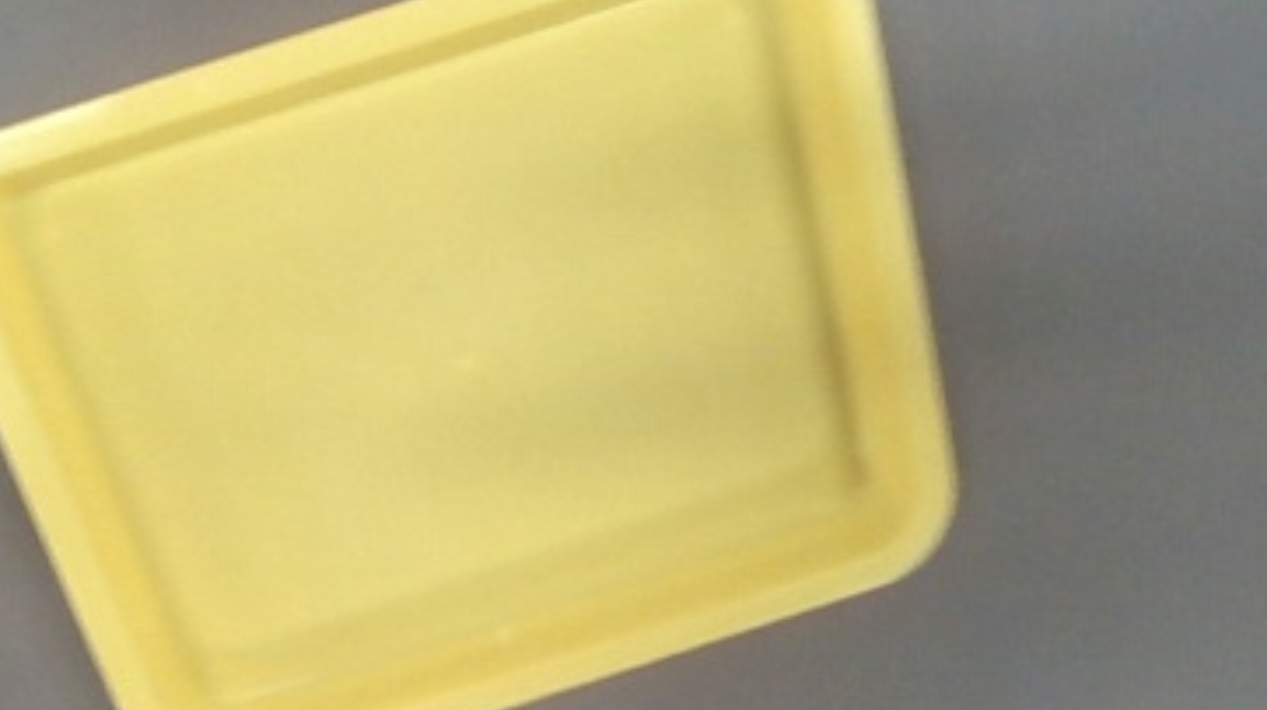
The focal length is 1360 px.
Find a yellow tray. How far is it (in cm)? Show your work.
Location: (446, 355)
Opposite edges: (23, 491), (907, 213)
Size in pixels = √((907 - 23)² + (491 - 213)²) = 927 px
Physical size ≈ 33.7 cm
Distance from the camera = focal length · physical size / size in pixels = 1360 · 33.7 / 927 = 49.4 cm
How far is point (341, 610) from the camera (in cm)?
54.8
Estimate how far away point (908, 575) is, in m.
0.573
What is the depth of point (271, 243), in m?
0.498
